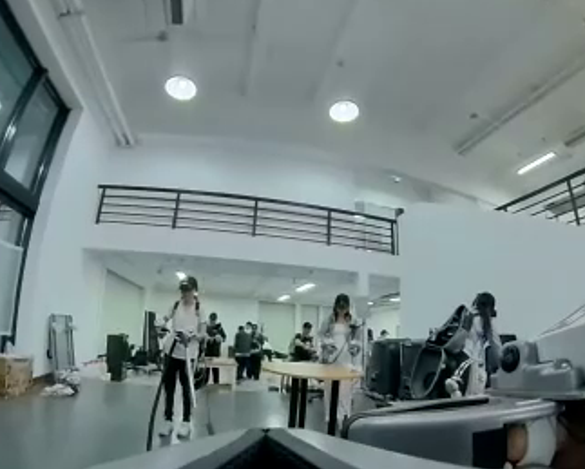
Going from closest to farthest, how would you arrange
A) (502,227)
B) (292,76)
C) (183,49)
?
(502,227), (183,49), (292,76)

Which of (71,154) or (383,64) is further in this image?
(383,64)

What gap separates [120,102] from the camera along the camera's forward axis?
5.44 m

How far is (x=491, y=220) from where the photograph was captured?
392.2 centimetres

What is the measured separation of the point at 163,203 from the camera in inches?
207.30

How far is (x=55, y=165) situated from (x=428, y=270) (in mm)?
6838

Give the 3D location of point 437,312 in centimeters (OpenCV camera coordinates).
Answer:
(264.1, 130.4, 454.3)

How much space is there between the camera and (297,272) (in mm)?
5754

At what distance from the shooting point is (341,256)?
18.646 feet

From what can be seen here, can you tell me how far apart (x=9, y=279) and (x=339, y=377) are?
4479mm

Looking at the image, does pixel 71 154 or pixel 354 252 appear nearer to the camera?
pixel 71 154

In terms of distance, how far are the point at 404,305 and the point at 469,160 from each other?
526.1 cm

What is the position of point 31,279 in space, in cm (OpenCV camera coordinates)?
(-376.9, 46.4, 293.2)

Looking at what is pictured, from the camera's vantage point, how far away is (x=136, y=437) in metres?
1.88

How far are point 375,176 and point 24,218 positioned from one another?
24.366 ft

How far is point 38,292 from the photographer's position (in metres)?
2.99

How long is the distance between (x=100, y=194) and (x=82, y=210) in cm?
71.1

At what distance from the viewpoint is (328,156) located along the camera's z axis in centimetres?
655.9

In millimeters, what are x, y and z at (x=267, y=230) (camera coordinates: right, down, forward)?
(-518, -83, 5656)

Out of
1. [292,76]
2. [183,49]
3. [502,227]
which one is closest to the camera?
[502,227]

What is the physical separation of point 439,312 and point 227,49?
20.543ft

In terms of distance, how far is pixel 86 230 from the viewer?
4.43 metres

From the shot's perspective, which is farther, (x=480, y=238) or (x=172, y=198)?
(x=172, y=198)
